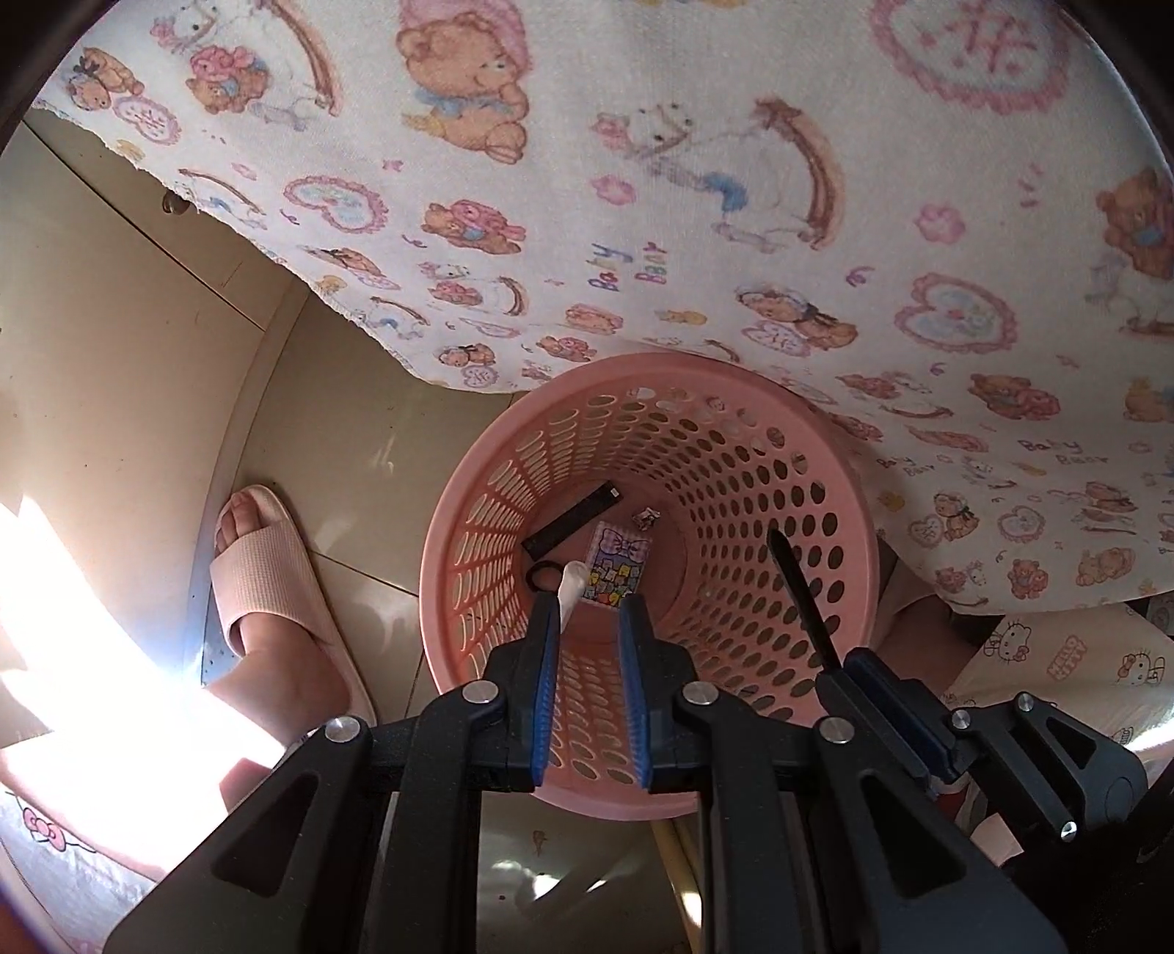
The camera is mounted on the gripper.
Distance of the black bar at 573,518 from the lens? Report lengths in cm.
Approx. 41.1 cm
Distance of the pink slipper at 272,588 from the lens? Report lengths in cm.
Approx. 31.2 cm
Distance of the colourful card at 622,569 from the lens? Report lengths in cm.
Approx. 39.3 cm
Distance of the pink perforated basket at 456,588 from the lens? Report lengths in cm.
Approx. 21.3 cm
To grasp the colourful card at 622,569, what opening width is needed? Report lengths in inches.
Approx. 2.0 in
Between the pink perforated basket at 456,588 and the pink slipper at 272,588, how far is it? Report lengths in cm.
Approx. 22.9 cm
